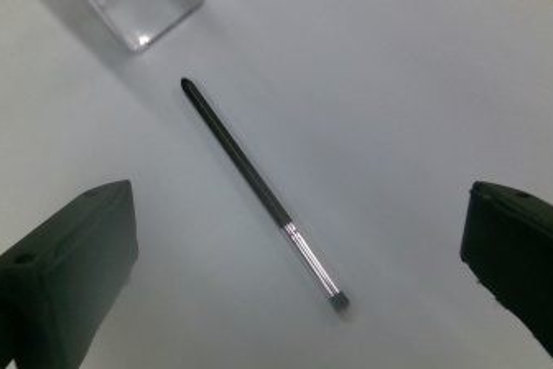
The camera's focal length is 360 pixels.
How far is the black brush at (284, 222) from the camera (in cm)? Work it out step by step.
Real span ≈ 15.1 cm
Edges: (183, 77), (345, 308)
Apparent span = √((345 - 183)² + (308 - 77)²) = 282 px
Depth = focal length × real span / apparent span = 360 × 15.1 / 282 = 19.3 cm
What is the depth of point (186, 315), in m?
0.18
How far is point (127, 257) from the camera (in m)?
0.09
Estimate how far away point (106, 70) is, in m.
0.21
